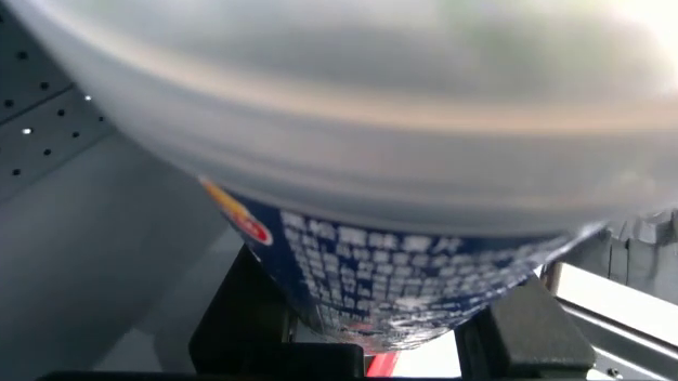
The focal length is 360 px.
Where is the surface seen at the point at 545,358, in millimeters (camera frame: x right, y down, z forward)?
(39, 32, 66)

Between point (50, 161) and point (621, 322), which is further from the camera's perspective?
point (621, 322)

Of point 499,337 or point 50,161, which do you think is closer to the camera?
point 499,337

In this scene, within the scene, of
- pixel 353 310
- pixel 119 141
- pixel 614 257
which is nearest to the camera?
pixel 353 310

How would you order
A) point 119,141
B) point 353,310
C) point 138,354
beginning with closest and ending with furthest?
1. point 353,310
2. point 138,354
3. point 119,141

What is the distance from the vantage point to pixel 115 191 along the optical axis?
0.931ft

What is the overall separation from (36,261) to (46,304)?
36 millimetres

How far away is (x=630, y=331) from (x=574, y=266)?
8.7 cm

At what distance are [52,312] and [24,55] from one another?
18.4 cm

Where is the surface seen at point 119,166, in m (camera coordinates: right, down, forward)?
(-0.185, -0.021, 0.297)

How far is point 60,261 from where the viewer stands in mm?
247

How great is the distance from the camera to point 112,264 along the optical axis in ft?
0.817

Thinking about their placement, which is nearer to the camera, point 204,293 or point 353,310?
point 353,310

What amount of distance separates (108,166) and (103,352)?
152 millimetres

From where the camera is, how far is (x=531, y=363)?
0.215ft

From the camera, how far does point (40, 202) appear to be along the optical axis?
0.890 ft

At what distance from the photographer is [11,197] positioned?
270mm

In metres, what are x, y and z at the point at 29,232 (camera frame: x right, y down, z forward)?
(-0.227, 0.031, 0.257)

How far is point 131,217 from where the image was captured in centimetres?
27.3

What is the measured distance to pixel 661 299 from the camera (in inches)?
17.08

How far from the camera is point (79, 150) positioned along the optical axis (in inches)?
11.86

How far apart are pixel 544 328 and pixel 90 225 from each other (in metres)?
0.300
